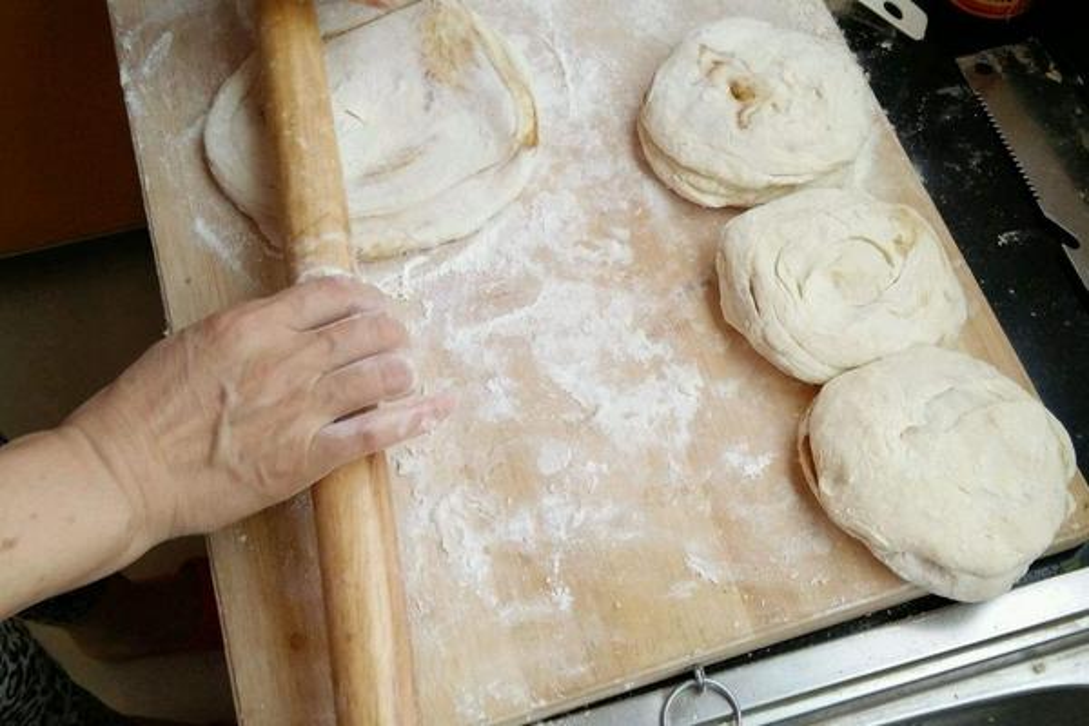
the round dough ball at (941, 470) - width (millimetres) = 120
